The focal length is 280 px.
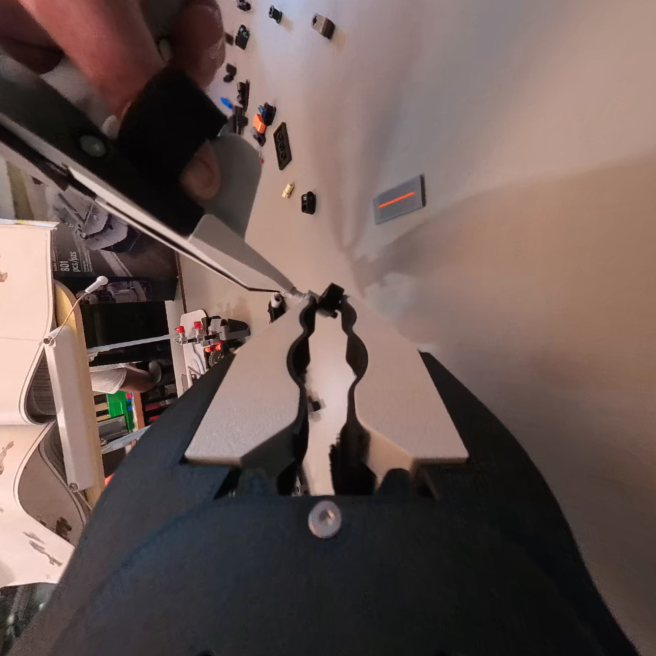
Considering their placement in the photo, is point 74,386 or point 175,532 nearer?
point 175,532

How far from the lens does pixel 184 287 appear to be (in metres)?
0.51

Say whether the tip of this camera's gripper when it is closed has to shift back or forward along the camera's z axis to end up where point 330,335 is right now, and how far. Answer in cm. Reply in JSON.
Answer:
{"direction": "forward", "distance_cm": 6.4}

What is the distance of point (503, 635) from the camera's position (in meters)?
0.04

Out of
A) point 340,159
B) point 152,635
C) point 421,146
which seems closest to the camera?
point 152,635

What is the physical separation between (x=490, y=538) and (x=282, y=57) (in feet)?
1.03

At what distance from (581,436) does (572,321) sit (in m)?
0.05

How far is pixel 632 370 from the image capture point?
0.10 meters

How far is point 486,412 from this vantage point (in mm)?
73

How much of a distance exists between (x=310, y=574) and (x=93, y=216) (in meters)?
0.61

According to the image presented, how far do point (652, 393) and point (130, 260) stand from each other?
0.61 meters

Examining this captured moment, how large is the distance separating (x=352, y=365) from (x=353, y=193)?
0.416 ft

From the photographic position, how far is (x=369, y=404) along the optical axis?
0.249ft

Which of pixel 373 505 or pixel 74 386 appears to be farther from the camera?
pixel 74 386

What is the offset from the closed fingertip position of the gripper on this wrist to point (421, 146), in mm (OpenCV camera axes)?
(49, -79, -8)

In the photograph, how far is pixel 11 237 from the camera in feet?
1.07

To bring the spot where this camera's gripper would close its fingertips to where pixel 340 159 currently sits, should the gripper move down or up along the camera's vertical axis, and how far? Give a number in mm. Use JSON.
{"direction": "up", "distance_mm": 99}

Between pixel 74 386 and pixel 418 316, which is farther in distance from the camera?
pixel 74 386

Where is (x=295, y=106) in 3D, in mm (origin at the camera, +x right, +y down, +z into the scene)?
(-26, -173, 215)

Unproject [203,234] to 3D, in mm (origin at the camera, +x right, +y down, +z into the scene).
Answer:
(-53, -40, 116)

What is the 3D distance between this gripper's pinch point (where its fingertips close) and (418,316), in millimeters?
52

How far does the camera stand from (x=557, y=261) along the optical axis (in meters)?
0.11

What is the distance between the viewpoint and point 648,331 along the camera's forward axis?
0.303 ft

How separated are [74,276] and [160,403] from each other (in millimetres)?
1801

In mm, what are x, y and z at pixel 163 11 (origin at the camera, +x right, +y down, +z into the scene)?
(-64, -122, 106)

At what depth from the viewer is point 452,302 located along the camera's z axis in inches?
5.54

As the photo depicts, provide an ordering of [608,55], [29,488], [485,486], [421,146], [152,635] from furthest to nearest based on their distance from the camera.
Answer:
[29,488] → [421,146] → [608,55] → [485,486] → [152,635]
